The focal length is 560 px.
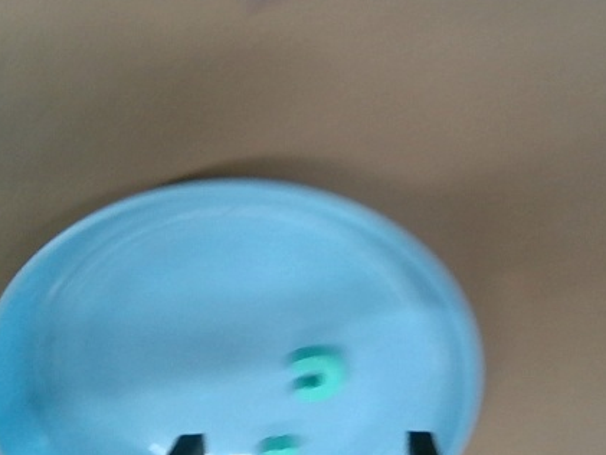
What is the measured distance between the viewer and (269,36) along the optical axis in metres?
0.196

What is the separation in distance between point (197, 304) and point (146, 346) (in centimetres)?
2.9

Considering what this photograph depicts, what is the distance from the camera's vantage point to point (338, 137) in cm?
21.0

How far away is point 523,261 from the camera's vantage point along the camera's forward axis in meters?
0.234

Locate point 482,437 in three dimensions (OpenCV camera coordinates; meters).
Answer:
(0.091, 0.106, 0.271)

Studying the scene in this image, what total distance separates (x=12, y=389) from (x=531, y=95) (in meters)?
0.231

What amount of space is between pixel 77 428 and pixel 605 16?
0.878 feet

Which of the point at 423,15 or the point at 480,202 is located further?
the point at 480,202

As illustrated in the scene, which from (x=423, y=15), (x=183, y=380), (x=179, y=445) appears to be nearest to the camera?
(x=179, y=445)

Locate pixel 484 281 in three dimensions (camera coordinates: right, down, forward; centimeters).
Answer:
(7.9, 2.4, 23.7)

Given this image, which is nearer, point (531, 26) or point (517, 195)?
point (531, 26)

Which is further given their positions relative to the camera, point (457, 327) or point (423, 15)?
point (457, 327)

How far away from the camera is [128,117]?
0.669 feet

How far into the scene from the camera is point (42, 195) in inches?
8.40

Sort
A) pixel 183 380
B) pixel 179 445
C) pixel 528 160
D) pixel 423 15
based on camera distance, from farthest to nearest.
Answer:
pixel 183 380, pixel 528 160, pixel 423 15, pixel 179 445

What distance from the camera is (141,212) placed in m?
0.201

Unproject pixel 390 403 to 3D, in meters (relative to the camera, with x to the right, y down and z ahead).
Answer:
(0.040, 0.081, 0.251)

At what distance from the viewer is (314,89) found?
203 millimetres

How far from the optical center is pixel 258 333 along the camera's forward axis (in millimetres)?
234

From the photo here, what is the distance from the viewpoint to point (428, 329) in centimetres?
23.2

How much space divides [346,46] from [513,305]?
0.134 m

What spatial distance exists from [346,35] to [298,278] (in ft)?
0.308

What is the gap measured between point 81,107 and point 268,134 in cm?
6.6
